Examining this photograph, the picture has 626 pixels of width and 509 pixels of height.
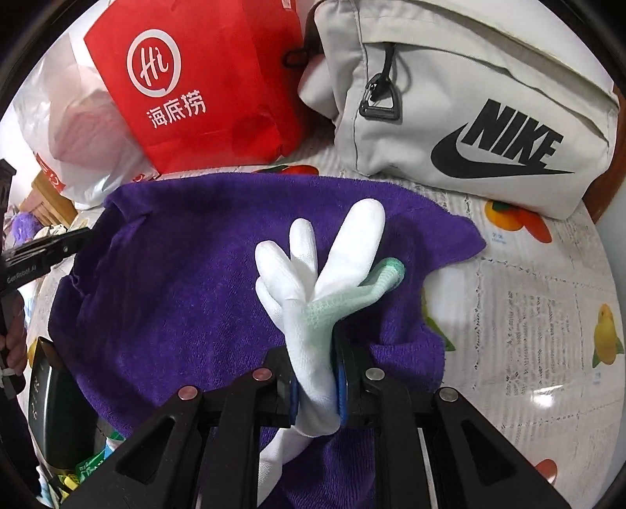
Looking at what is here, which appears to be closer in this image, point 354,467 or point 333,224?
point 354,467

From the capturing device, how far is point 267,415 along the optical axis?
0.064 meters

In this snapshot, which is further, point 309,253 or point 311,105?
point 311,105

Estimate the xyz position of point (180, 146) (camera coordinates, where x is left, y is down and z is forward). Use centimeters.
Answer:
(16.5, -14.4, 23.0)

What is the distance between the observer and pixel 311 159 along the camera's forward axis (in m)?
0.241

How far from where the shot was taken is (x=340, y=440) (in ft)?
0.295

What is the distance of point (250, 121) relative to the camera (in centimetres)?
19.3

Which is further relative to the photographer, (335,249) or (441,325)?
(441,325)

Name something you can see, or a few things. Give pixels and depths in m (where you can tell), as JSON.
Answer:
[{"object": "purple towel", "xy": [188, 305], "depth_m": 0.161}, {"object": "white glove", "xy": [313, 282]}, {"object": "light grey bag", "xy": [470, 98], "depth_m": 0.112}]

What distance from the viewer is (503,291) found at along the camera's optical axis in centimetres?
13.9

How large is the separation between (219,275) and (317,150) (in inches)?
6.82

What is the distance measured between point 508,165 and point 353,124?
133 millimetres

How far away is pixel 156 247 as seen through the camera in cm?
19.9

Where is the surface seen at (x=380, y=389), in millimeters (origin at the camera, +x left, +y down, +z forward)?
(-21, 40, 70)

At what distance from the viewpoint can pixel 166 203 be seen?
21.1 centimetres

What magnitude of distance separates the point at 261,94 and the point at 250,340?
0.199 m

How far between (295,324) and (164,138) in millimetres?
288

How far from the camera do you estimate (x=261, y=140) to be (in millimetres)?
213
